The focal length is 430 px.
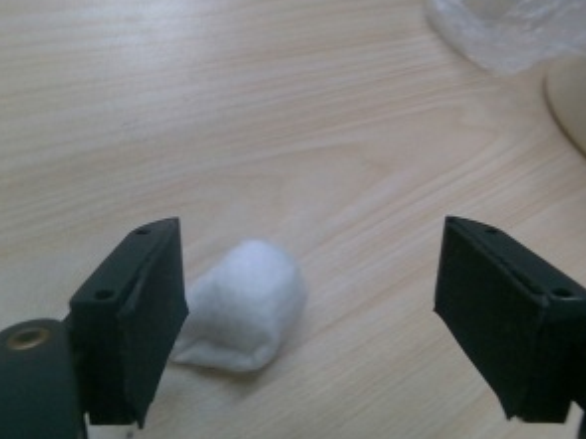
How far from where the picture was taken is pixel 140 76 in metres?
0.191

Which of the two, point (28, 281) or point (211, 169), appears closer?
point (28, 281)

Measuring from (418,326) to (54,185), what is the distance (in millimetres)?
144

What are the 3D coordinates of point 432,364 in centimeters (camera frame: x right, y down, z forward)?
(5.0, 5.2, 15.7)

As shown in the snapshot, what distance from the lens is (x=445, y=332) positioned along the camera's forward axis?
0.166 meters

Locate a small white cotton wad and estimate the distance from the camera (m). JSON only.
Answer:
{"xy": [247, 302], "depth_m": 0.121}

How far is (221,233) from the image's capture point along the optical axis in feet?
0.530

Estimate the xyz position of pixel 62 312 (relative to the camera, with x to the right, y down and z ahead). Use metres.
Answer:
(-0.073, 0.029, 0.132)

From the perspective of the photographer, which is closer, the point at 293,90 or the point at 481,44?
the point at 293,90

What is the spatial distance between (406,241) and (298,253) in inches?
1.91

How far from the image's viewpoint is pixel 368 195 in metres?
0.191

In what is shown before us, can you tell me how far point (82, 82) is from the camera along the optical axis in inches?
7.14

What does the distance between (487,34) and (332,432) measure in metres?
0.258

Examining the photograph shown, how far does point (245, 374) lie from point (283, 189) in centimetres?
7.6

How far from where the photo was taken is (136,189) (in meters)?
0.161

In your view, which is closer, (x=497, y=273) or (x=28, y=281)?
(x=497, y=273)

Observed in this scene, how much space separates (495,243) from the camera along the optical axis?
0.293 ft

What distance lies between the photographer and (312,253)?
16.8 centimetres
